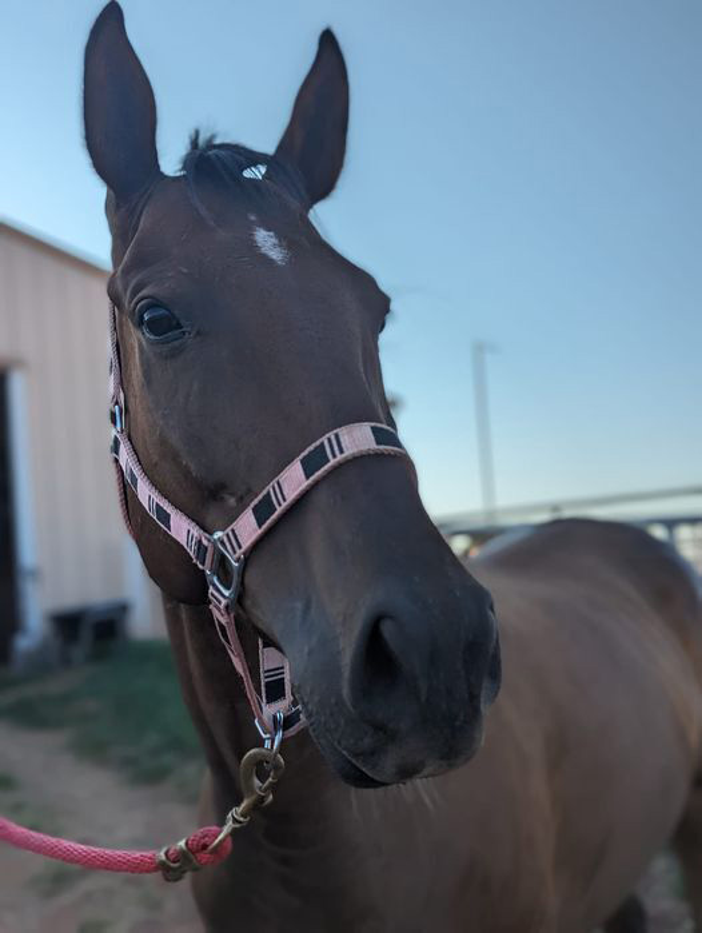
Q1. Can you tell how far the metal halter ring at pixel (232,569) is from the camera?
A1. Approx. 101.2 cm

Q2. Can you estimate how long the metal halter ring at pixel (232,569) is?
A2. Approx. 6.2 cm

